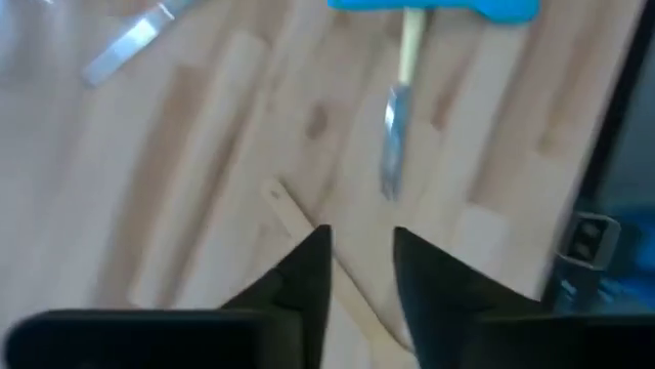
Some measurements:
To center the gripper on the small knife at [160, 15], go left or right? left
how far do I still have to push forward to be even with the small knife at [160, 15]
(in centimetres) No need to be exact. 27
